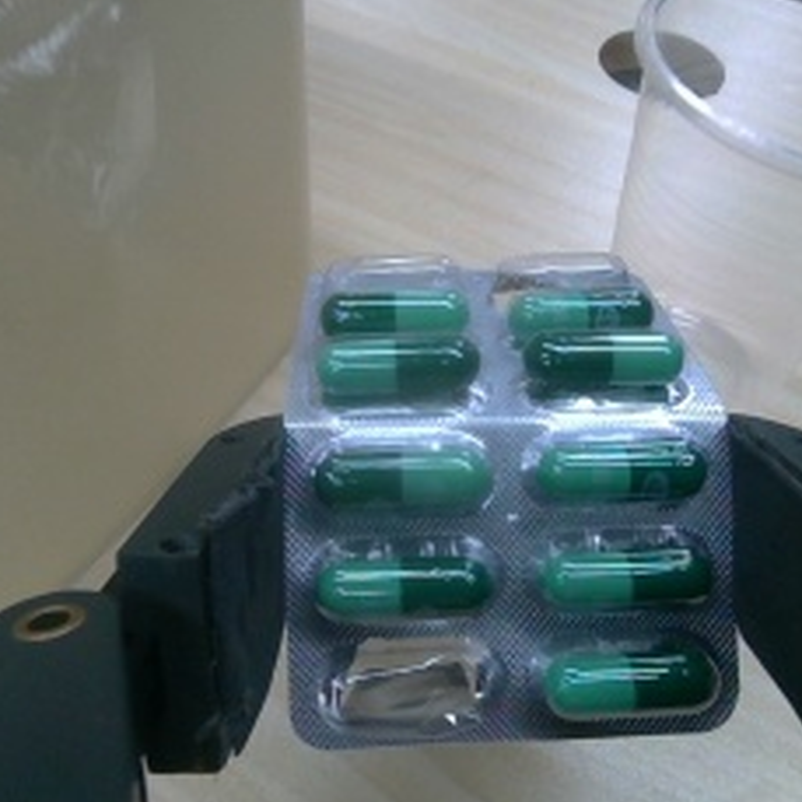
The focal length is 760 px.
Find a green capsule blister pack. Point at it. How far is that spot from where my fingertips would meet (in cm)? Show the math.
Where the fingertips would meet: pixel (496, 457), depth ≈ 11.2 cm
Green capsule blister pack: pixel (506, 474), depth ≈ 8.2 cm
Ahead = object depth - fingertip depth = 8.2 - 11.2 = -3.0 cm
Right of the fingertips ≈ -0.1 cm
Down from the fingertips ≈ 0.0 cm
Distance = √(ahead² + right² + down²) = √((-3.0)² + (-0.1)² + 0.0²) = 3.0 cm
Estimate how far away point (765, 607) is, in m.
0.080
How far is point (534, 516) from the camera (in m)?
0.082
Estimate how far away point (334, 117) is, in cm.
26.7
